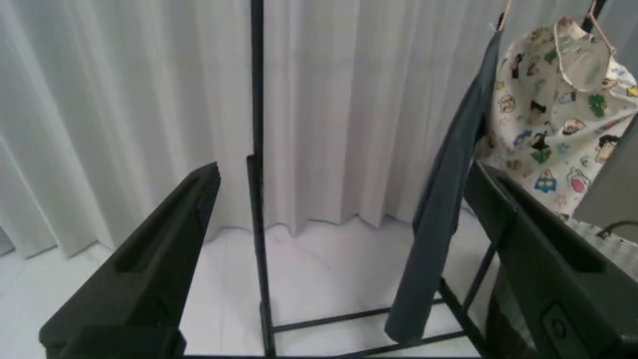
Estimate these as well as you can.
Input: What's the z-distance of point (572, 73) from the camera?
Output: 631 mm from the camera.
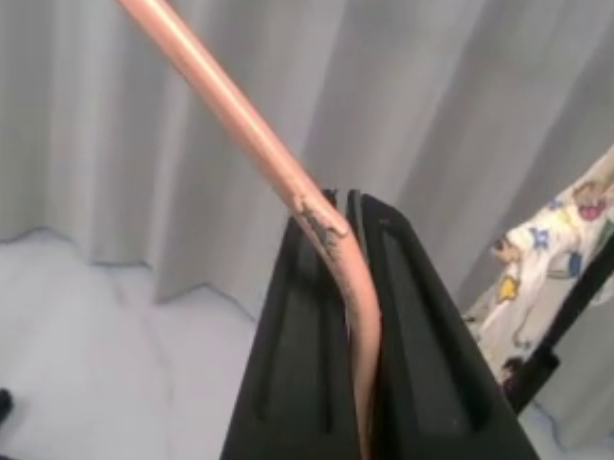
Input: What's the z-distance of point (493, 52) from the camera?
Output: 1077 mm from the camera.
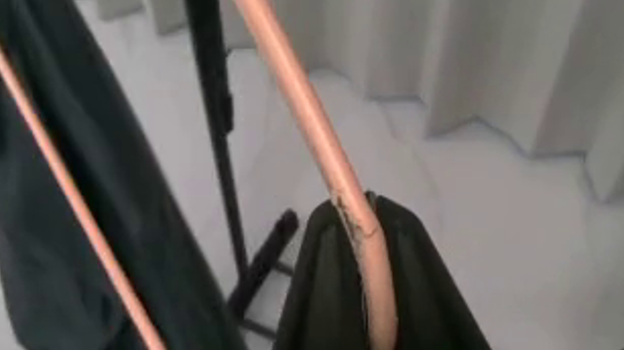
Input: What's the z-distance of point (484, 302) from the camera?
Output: 1273 mm from the camera.
